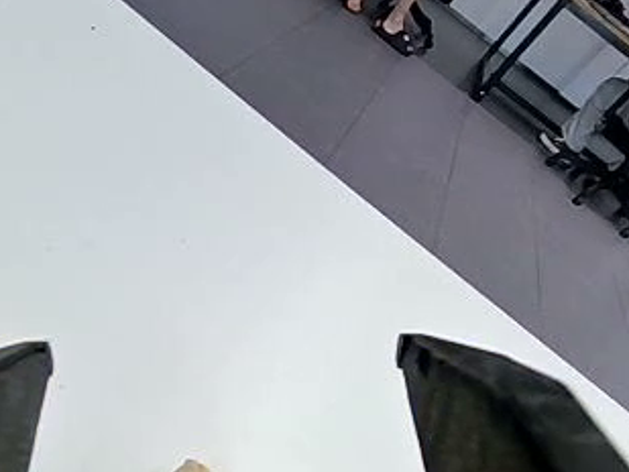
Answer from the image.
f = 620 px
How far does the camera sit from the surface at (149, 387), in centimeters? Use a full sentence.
From the lens, the surface at (149, 387) is about 21.2 cm away.
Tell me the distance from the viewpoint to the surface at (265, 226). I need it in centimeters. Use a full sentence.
The surface at (265, 226) lies at roughly 32.0 cm from the camera.
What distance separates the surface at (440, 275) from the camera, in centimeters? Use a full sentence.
In camera coordinates, the surface at (440, 275) has a depth of 38.5 cm.
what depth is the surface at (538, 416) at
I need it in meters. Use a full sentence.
Looking through the camera, the surface at (538, 416) is about 0.068 m away.
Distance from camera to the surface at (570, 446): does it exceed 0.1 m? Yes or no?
no
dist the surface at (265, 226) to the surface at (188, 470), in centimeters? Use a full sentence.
Measured point to point, the surface at (265, 226) and the surface at (188, 470) are 16.8 cm apart.
